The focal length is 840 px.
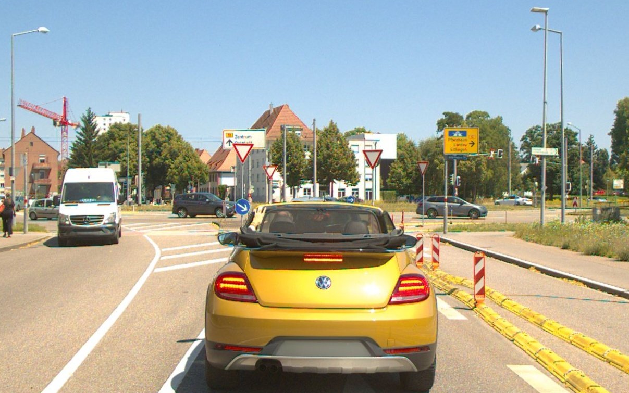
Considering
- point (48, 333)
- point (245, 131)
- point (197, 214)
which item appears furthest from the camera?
point (197, 214)

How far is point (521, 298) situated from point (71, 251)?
1661cm

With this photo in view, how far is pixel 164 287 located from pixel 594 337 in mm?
7738

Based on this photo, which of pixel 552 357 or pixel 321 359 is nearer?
pixel 321 359

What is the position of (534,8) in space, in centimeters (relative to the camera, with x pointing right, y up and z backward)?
(823, 673, -3129)

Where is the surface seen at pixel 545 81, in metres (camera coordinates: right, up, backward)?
(8.66, 4.10, -31.32)

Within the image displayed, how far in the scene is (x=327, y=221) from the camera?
730cm

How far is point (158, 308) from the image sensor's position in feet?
38.1

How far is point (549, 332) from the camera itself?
31.7 feet

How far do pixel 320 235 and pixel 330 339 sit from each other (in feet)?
5.37

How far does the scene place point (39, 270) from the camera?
18.6m

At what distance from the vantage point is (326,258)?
613 cm

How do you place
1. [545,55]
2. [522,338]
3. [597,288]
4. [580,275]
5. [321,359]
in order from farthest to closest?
[545,55] > [580,275] > [597,288] > [522,338] > [321,359]

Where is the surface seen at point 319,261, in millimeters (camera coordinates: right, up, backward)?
(40, -452, -6176)

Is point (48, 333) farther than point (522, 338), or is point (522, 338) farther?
point (48, 333)

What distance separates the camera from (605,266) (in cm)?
1757

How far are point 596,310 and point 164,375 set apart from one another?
268 inches

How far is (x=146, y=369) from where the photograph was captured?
742 centimetres

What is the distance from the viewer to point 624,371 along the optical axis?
744 cm

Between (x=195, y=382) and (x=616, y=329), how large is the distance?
5.91 m

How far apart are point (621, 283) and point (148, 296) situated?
7.98m

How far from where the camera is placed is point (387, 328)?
579 centimetres

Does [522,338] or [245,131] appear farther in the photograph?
[245,131]
